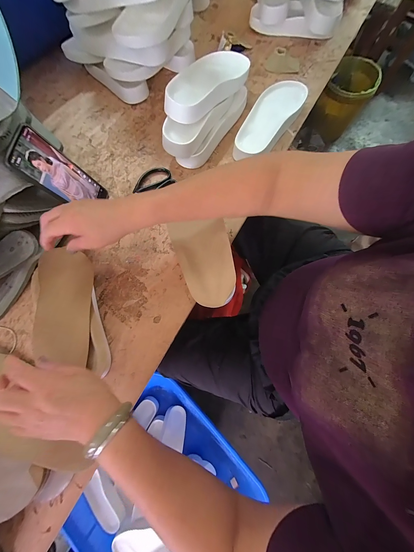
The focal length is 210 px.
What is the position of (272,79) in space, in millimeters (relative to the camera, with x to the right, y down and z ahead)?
(166, -502, 550)

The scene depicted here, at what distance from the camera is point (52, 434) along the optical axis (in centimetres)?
23.5

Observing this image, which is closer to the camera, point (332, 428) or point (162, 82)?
point (332, 428)

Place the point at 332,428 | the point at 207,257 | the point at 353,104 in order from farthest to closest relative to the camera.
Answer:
the point at 353,104
the point at 207,257
the point at 332,428

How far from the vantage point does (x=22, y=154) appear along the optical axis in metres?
0.31

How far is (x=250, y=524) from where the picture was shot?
23.4 cm

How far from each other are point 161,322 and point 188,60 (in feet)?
2.14

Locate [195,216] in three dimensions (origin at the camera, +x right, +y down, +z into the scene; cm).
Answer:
(-1.8, -9.1, 32.3)

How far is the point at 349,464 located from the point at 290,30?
0.93m

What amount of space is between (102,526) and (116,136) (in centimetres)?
113.1

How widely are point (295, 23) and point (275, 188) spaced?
616 mm

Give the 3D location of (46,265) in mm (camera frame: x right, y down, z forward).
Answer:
(-283, -18, 357)

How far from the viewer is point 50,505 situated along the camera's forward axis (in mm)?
300

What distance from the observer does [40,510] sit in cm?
29.6

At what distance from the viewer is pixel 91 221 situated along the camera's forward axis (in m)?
0.28

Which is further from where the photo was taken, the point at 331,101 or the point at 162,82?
the point at 331,101

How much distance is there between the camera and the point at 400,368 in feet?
0.57

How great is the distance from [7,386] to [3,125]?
0.35 m

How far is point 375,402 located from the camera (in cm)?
18.8

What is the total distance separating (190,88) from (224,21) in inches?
16.30

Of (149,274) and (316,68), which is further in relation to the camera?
(316,68)

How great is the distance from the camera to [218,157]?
478mm

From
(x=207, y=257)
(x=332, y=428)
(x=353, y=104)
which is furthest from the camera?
(x=353, y=104)
